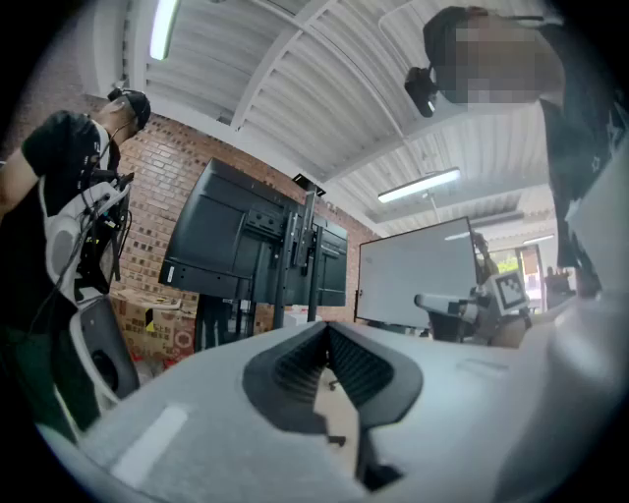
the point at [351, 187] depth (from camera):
2.44 metres
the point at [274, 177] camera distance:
1.64 metres
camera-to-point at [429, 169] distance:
1.69 metres
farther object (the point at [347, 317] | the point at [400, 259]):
the point at [347, 317]
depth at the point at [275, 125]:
1.47 metres
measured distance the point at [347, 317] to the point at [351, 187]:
2.15 metres
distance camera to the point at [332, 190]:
2.35 metres
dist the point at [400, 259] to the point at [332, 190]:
1.60 metres
